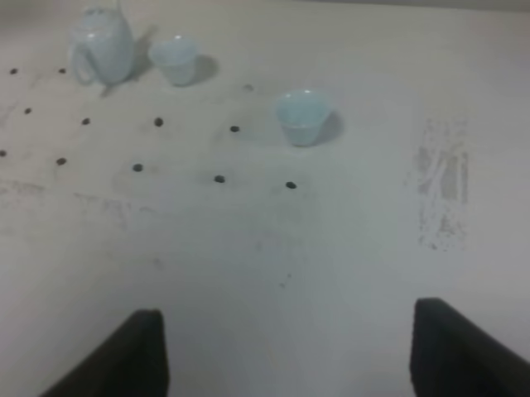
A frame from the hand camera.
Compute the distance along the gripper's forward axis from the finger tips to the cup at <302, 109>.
42 cm.
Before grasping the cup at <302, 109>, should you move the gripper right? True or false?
True.
